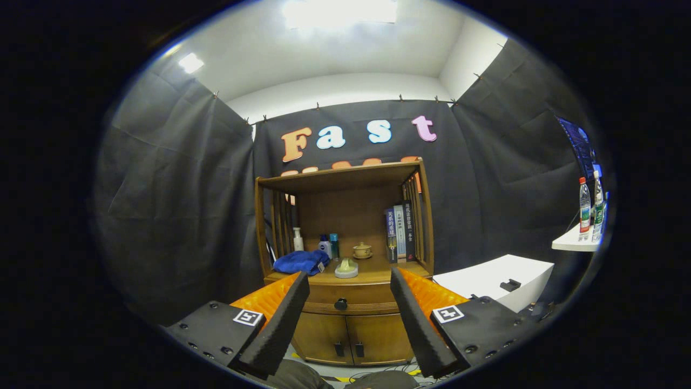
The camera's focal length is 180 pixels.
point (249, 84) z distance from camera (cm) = 203
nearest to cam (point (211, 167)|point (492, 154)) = point (211, 167)
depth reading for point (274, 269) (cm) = 59
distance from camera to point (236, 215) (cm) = 116
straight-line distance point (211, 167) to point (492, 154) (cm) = 223
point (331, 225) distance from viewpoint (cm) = 91
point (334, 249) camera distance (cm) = 80
